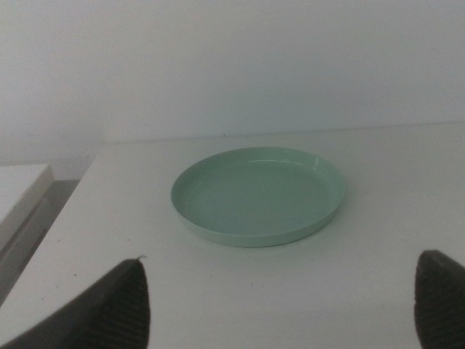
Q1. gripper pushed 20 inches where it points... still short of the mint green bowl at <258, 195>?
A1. no

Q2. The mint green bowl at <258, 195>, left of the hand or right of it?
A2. left

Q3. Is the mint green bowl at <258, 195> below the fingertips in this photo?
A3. no

